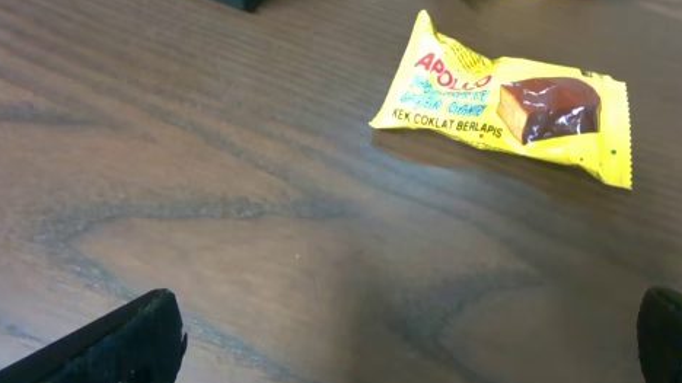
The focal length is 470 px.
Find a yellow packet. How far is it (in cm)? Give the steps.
Location: (544, 111)
Endpoints: (398, 69), (628, 125)
Span in pixels = √((628 - 398)² + (125 - 69)²) = 237 px
True span ≈ 10.2 cm
Depth = focal length × true span / span in pixels = 470 × 10.2 / 237 = 20.2 cm
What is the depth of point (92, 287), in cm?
16.3
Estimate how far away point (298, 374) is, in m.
0.160
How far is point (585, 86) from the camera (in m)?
0.202
